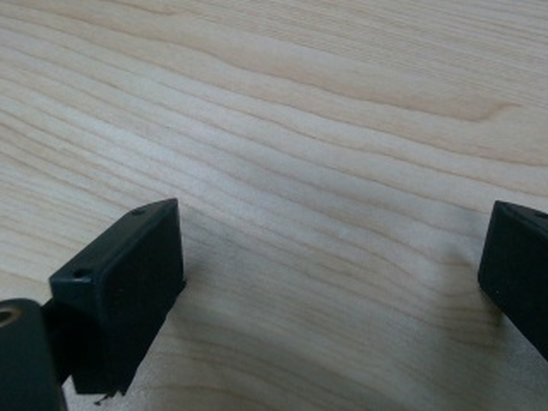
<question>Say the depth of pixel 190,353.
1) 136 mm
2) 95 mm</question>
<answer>2) 95 mm</answer>
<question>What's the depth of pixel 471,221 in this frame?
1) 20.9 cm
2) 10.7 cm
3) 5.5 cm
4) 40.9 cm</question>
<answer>2) 10.7 cm</answer>
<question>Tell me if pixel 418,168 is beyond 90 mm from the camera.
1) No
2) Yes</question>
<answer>2) Yes</answer>
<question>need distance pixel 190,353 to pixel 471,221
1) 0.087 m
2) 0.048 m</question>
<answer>1) 0.087 m</answer>
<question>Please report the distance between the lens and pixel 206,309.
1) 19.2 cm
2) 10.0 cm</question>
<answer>2) 10.0 cm</answer>
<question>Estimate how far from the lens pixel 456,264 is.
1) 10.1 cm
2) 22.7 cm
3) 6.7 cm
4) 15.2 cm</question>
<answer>1) 10.1 cm</answer>
